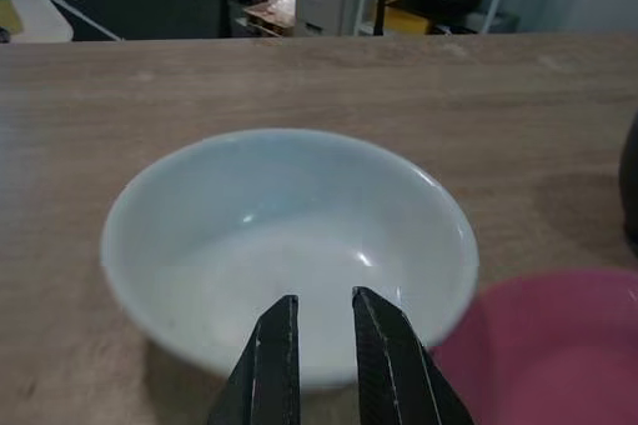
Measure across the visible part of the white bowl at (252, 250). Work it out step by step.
Actual span: about 14.8 cm
Edges: (105, 227), (474, 285)
Apparent span = sqrt((474 - 105)^2 + (285 - 227)^2) = 374 px
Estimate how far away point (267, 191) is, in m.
0.265
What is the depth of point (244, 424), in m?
0.071
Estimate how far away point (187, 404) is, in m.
0.203
